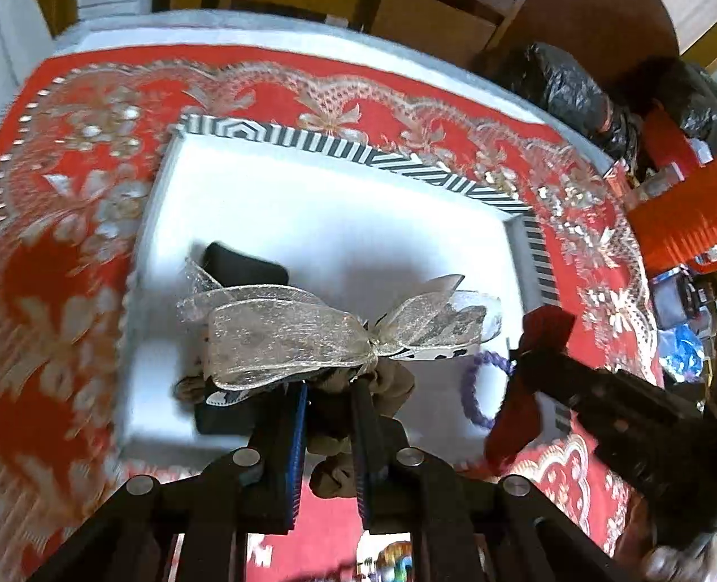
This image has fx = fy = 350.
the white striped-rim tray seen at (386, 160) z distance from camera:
267 mm
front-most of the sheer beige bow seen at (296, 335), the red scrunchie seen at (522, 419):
the sheer beige bow
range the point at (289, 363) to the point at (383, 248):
180 mm
